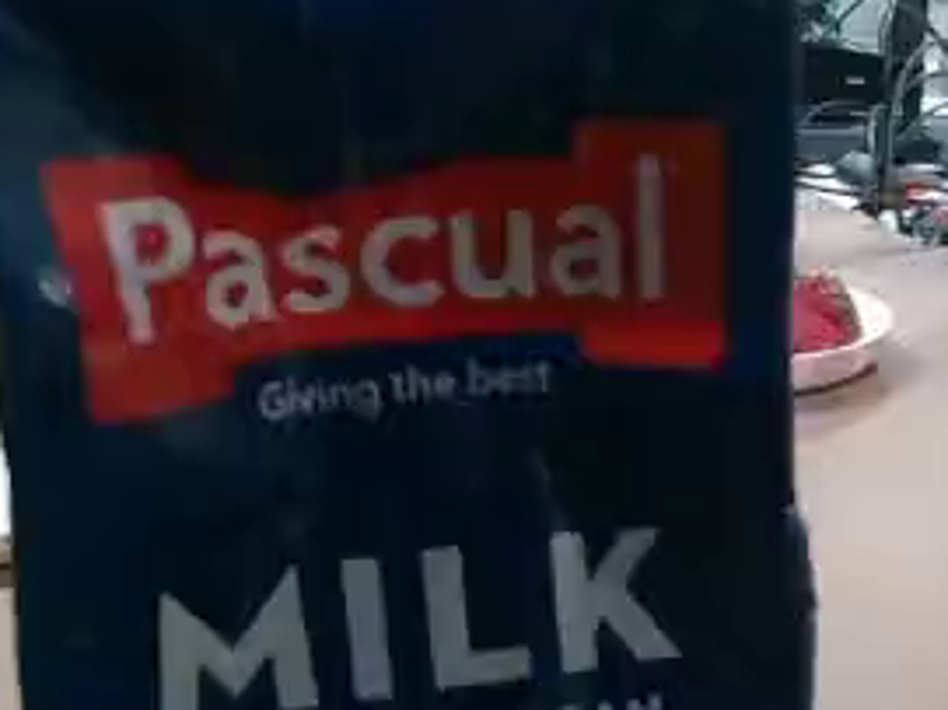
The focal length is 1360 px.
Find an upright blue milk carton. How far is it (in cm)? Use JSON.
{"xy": [425, 526], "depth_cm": 10.7}
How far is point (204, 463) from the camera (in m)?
0.103
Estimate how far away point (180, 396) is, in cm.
10.1
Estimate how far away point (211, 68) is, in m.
0.091
